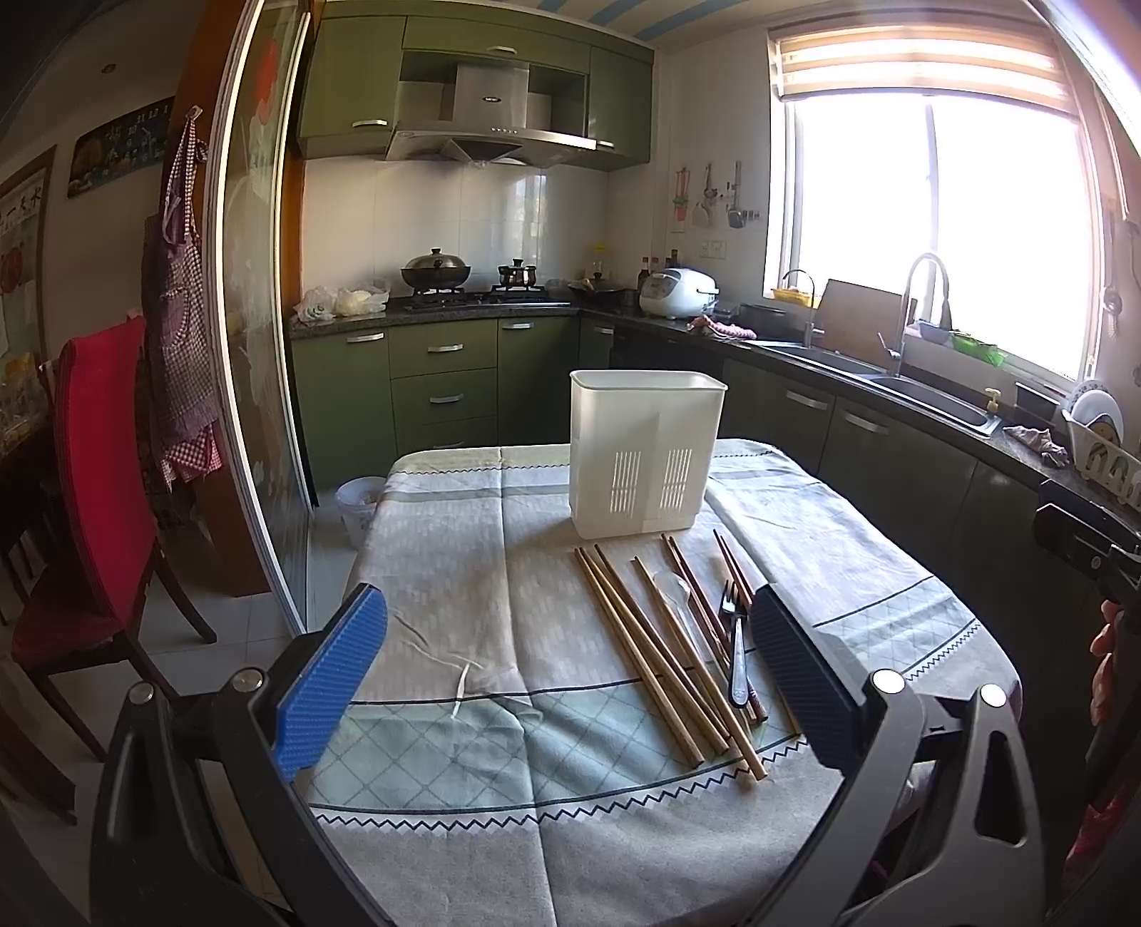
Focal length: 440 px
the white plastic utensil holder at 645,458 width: 14.3 cm.
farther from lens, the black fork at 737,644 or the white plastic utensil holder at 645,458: The white plastic utensil holder.
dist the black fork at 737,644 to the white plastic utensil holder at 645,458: 18.8 cm.
